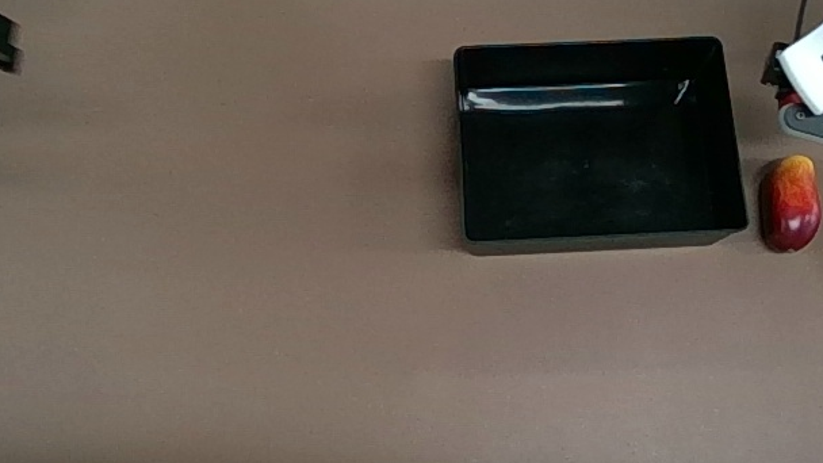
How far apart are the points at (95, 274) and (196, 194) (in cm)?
15.2
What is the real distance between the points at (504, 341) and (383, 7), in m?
0.471
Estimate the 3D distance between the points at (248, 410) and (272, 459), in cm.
6.2
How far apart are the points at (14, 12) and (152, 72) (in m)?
0.212
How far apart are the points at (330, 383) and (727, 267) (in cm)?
49.5
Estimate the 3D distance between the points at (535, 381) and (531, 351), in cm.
3.5
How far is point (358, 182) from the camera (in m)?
1.110
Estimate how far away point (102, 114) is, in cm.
113.9
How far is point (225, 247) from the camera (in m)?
1.082
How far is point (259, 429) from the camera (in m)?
1.011
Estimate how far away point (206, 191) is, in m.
1.104
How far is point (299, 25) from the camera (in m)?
1.181
